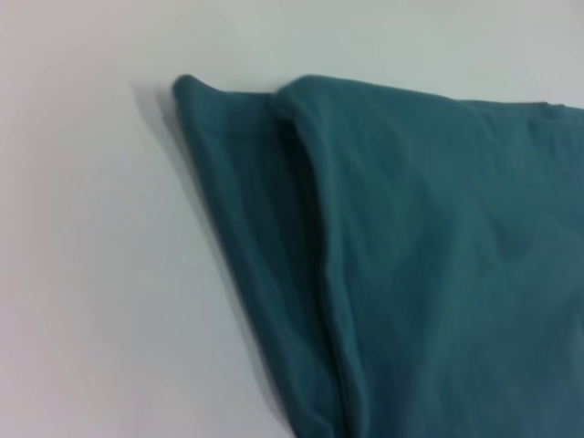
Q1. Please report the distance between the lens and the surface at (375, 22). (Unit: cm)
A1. 37.2 centimeters from the camera.

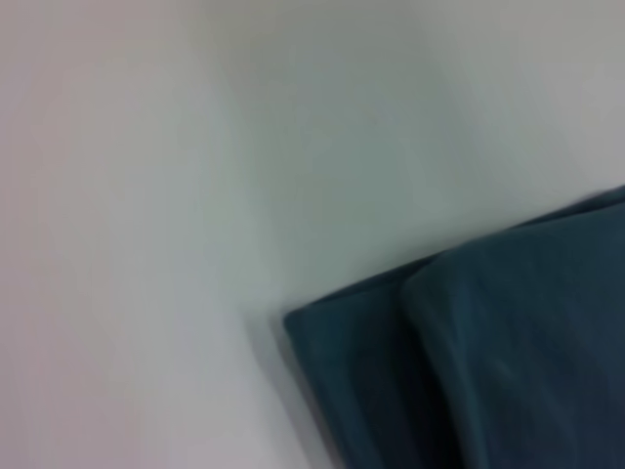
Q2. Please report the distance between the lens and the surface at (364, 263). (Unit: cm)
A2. 23.8 centimeters from the camera.

